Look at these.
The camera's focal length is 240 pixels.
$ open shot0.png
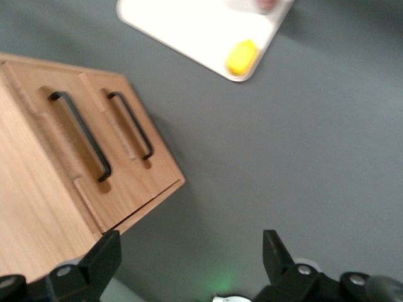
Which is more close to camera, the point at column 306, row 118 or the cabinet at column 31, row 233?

the cabinet at column 31, row 233

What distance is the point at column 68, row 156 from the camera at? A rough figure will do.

0.38 m

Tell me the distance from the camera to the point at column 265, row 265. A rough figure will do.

0.13 m

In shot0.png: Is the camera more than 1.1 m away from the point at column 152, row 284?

no

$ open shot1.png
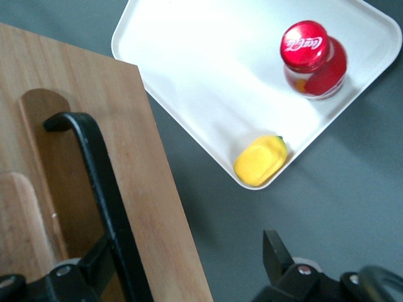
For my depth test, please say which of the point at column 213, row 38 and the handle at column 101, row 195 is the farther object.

the point at column 213, row 38

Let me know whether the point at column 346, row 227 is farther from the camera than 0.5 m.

no

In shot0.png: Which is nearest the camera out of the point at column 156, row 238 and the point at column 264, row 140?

the point at column 264, row 140

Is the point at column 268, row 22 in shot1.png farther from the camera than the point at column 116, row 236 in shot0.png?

yes

